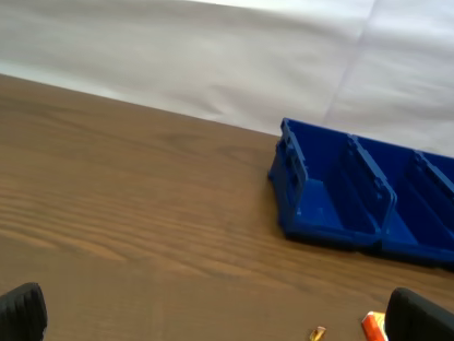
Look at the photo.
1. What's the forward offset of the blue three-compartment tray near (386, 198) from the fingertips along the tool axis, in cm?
26.3 cm
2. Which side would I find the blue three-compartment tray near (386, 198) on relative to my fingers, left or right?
right
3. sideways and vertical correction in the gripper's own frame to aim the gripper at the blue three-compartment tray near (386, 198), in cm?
right: 17.1 cm; down: 11.1 cm
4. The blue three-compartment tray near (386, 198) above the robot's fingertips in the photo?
yes
